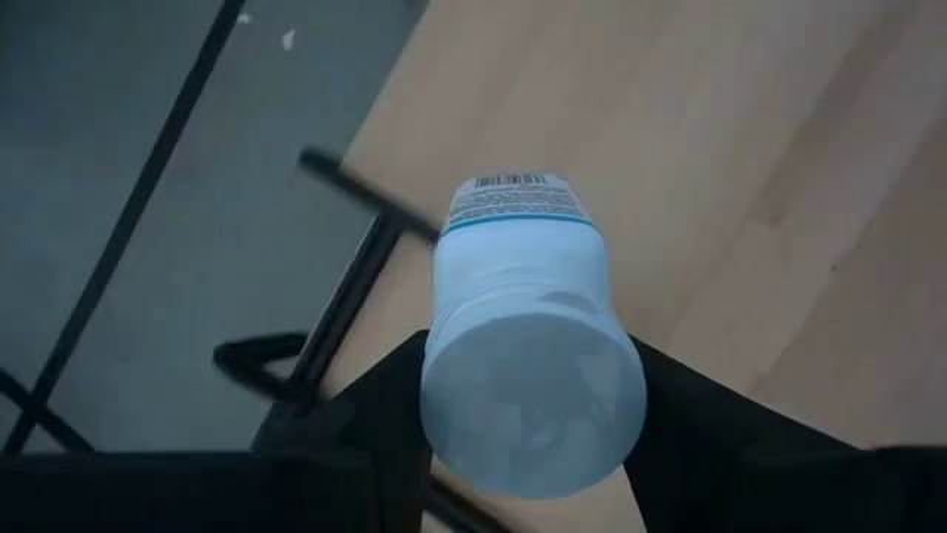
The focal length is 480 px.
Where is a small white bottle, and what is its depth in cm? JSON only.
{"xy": [534, 397], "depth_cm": 7.8}
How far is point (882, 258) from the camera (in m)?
0.330
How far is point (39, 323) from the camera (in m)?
1.497
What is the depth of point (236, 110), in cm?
135.2
